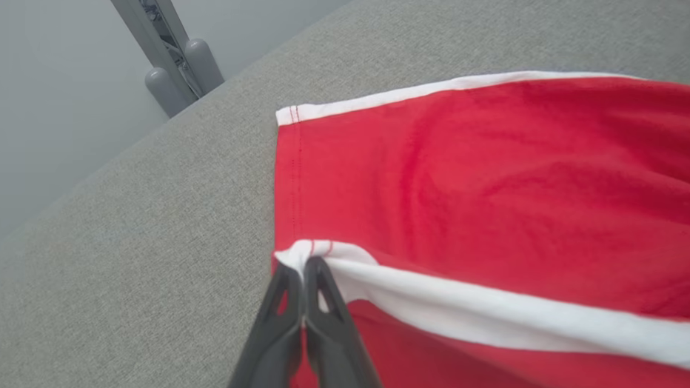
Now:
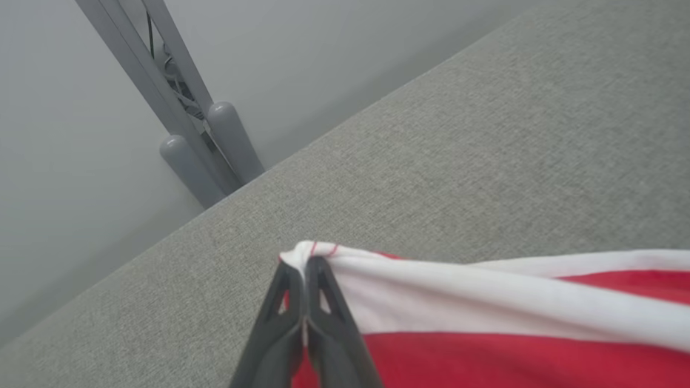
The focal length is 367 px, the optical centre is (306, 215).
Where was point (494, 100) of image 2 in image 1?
[395, 9]
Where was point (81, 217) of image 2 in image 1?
[86, 142]
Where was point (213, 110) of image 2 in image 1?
[189, 46]
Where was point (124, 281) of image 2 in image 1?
[141, 145]
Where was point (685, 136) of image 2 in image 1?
[509, 21]
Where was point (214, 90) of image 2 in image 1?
[191, 28]
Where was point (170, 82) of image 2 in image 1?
[154, 20]
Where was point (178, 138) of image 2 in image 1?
[160, 70]
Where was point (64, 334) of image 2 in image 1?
[103, 178]
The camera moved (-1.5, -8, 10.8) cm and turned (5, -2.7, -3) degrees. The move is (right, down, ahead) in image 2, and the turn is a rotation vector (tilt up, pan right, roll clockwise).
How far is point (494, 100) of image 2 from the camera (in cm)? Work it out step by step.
In image 1: (395, 9)
Lens distortion: small
With the camera's turn undone = (395, 9) rotated by (-5, 2.7, 3) degrees = (419, 52)
Parallax in x = 419 − 494 = -75 px
Pixels from centre = 419 − 306 = 113 px
Depth = (focal length × move right − pixels from centre × move ahead) / parallax = (367 × (-1.5) − 113 × 10.8) / (-75) = (-550.5 − 1220.4) / (-75) = -1770.9 / (-75) = 23.6 cm
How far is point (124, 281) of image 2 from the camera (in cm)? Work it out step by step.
In image 1: (141, 145)
Lens distortion: small
With the camera's turn undone = (141, 145) rotated by (-5, 2.7, 3) degrees = (166, 171)
Parallax in y = 171 − 281 = -110 px
Pixels from centre = 171 − 215 = -44 px
Depth = (focal length × move down − pixels from centre × move ahead) / parallax = (367 × (-8) − (-44) × 10.8) / (-110) = (-2936 − (-475.2)) / (-110) = -2460.8 / (-110) = 22.4 cm
